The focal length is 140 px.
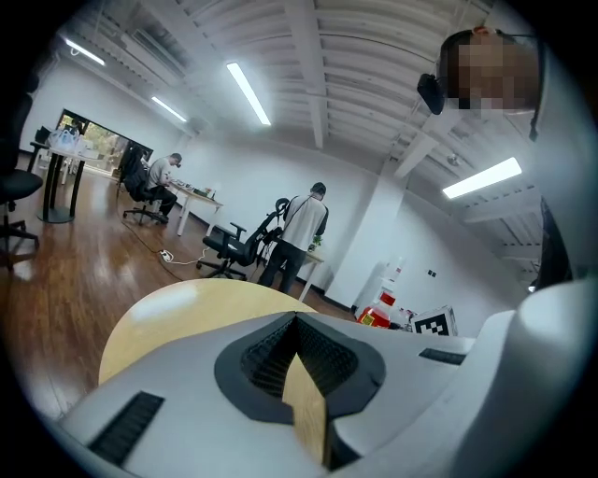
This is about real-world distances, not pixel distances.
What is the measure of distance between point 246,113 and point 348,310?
14.332 ft

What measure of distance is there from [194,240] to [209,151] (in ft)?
8.739

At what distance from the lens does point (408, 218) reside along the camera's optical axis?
2.169 m

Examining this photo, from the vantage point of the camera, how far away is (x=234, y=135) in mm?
2973

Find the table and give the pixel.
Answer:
(177,308)

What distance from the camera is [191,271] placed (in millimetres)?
1351

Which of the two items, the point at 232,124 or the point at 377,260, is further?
the point at 232,124

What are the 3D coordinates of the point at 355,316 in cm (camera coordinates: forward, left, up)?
(220.2, -104.7, -140.0)

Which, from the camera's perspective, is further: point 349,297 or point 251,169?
point 251,169

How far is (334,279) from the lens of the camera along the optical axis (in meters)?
2.355

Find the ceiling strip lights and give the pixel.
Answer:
[248, 91]

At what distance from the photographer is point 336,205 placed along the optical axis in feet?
8.135

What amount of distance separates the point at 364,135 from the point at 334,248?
2.060 metres

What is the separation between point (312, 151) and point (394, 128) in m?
1.529

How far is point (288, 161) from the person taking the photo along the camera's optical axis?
8.735 ft

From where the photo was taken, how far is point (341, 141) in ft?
7.792

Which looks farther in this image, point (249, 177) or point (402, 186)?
point (249, 177)

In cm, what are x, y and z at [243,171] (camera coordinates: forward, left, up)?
(288.0, 118.0, 147.7)

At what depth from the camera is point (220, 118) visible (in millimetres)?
2968
